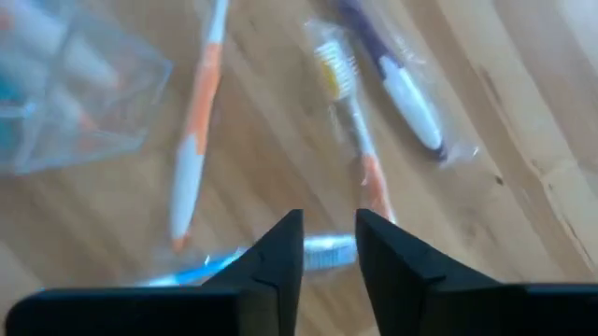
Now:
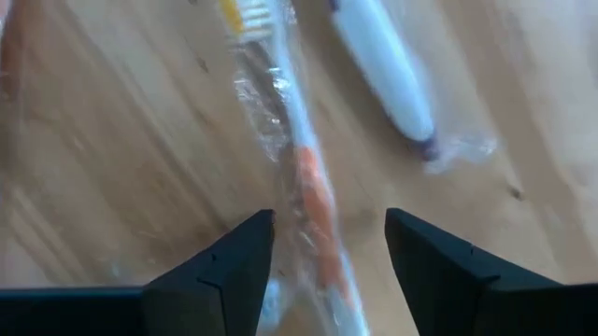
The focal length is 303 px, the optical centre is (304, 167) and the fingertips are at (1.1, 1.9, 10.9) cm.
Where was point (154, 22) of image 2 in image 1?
[286, 90]
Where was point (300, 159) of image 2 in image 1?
[366, 161]
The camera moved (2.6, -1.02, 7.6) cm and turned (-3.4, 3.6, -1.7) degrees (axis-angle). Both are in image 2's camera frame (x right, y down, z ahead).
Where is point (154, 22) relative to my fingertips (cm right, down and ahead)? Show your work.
Same point in image 1: (286, 90)
Lens distortion: small
Corrected for the turn = (286, 90) rotated by (3.4, -3.6, 1.7) degrees = (269, 69)
Shift in x = 269 - 154 = 115 px
Pixels from centre = 269 - 304 = -35 px
Depth = (focal length · move right - pixels from centre · move ahead) / shift = (303 · 2.6 - (-35) · 7.6) / 115 = (787.8 - (-266)) / 115 = 1053.8 / 115 = 9.2 cm
Right of the camera = (x - centre x) · depth / focal length = (154 - 304) · 9.2 / 303 = -4.6 cm
Down from the camera = (y - centre y) · depth / focal length = (22 - 167) · 9.2 / 303 = -4.4 cm
From the fingertips = (right, down, depth) - fingertips = (-4.6, -4.4, 9.2) - (1.1, 1.9, 10.9) = (-5.7, -6.3, -1.7) cm
Between the fingers? no
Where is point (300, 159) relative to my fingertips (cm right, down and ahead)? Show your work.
Same point in image 1: (366, 161)
Lens distortion: small
Corrected for the turn = (366, 161) rotated by (3.4, -3.6, 1.7) degrees = (347, 145)
Shift in x = 347 - 300 = 47 px
Pixels from centre = 347 - 304 = 43 px
Depth = (focal length · move right - pixels from centre · move ahead) / shift = (303 · 2.6 - 43 · 7.6) / 47 = (787.8 - 326.8) / 47 = 461 / 47 = 9.8 cm
Right of the camera = (x - centre x) · depth / focal length = (300 - 304) · 9.8 / 303 = -0.1 cm
Down from the camera = (y - centre y) · depth / focal length = (159 - 167) · 9.8 / 303 = -0.3 cm
From the fingertips = (right, down, depth) - fingertips = (-0.1, -0.3, 9.8) - (1.1, 1.9, 10.9) = (-1.2, -2.2, -1.1) cm
Between the fingers? no
